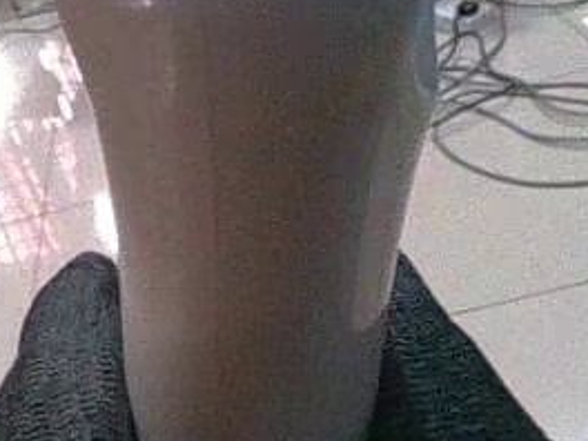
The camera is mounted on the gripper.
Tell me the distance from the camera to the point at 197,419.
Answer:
About 6.2 centimeters.
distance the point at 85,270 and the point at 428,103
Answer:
About 3.1 centimeters.
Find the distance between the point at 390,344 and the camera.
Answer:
About 7.2 centimeters.
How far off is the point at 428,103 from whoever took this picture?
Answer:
About 6.2 centimeters.
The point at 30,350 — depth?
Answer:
About 6.7 centimeters.
